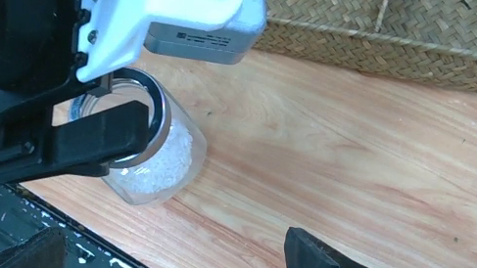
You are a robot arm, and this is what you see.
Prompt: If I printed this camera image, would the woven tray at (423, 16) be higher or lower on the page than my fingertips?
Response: higher

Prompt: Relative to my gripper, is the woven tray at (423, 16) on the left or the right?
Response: right

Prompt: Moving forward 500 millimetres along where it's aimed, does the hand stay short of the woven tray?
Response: no

